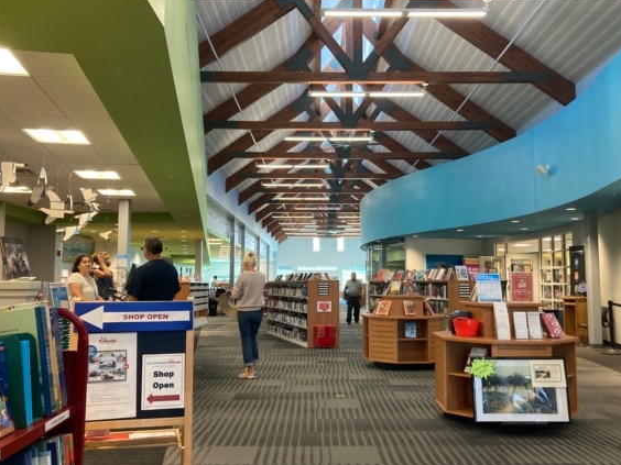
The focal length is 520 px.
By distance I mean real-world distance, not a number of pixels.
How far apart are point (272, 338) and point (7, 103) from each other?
26.0 ft

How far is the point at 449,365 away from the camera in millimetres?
4793

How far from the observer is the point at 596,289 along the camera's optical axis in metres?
10.1

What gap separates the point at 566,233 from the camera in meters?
12.5

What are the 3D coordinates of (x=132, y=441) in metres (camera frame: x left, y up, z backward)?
(0.95, -1.12, -2.79)

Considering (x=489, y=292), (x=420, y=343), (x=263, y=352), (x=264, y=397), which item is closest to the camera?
(x=489, y=292)

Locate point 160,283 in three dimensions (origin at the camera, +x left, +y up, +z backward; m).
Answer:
(1.29, -0.44, -4.50)

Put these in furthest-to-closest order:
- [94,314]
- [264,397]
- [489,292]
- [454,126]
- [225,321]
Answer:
[225,321] > [454,126] > [264,397] > [489,292] > [94,314]

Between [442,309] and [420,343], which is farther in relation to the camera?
[442,309]

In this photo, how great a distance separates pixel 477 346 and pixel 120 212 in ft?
29.9

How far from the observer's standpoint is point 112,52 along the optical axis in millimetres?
3922

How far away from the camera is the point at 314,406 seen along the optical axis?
532 cm

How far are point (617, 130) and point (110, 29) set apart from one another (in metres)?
6.42

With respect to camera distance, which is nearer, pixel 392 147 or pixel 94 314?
pixel 94 314

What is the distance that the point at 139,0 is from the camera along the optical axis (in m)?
3.20

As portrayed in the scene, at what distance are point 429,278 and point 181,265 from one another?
28077mm

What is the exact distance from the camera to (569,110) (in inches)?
342

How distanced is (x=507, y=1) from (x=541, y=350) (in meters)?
7.44

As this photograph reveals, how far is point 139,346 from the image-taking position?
8.95ft

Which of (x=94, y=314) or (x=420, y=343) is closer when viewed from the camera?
(x=94, y=314)

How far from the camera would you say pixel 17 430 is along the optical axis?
1499 mm

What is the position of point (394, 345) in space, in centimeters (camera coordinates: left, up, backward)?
(-122, -165, -755)

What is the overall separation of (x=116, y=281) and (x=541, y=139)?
29.9 ft
